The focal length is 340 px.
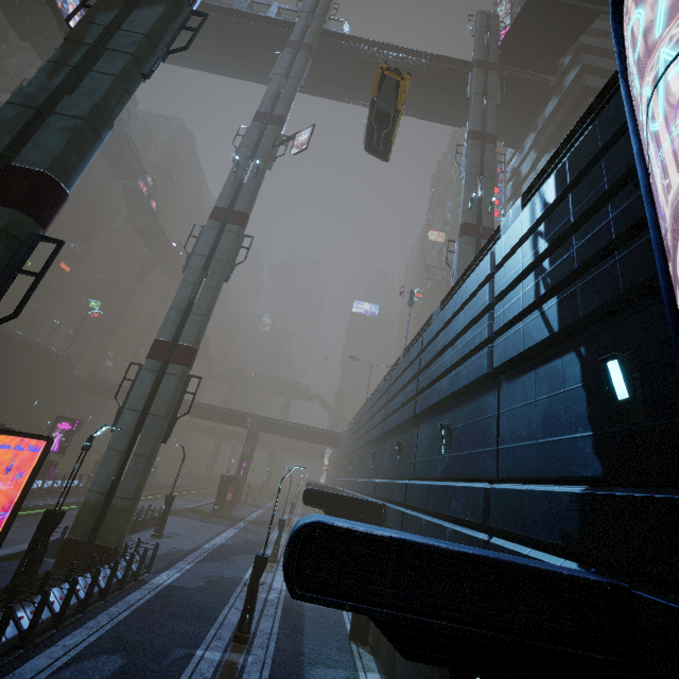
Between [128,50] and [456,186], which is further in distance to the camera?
[456,186]

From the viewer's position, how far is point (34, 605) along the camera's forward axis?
31.1 feet

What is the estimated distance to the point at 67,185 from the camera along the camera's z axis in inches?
310

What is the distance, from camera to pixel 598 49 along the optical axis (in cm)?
2981

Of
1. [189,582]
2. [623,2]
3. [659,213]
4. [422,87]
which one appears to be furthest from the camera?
[422,87]

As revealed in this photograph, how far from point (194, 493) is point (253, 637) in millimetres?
55235

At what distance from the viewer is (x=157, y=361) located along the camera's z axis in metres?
16.9

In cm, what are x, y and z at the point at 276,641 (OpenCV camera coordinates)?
(-218, 1044, 1174)

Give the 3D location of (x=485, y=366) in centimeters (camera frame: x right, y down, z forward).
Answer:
(347, 64, 808)

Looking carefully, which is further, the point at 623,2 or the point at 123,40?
the point at 123,40

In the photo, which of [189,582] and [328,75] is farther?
[328,75]

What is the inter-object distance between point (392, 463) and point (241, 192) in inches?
716

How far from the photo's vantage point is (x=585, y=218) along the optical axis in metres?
5.71

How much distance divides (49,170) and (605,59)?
136 feet

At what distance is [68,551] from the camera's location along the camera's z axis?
13.7m

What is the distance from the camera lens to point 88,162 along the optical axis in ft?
27.4

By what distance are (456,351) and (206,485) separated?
76.6m

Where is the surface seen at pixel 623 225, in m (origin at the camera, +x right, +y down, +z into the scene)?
(3.97, -1.60, 4.75)

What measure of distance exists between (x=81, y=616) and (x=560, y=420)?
14751mm

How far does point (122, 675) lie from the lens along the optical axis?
843 centimetres

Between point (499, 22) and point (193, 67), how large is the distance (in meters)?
30.8

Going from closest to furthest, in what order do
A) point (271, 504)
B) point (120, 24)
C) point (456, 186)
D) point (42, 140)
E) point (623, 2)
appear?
1. point (623, 2)
2. point (42, 140)
3. point (120, 24)
4. point (271, 504)
5. point (456, 186)

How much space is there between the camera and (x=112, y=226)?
7119cm
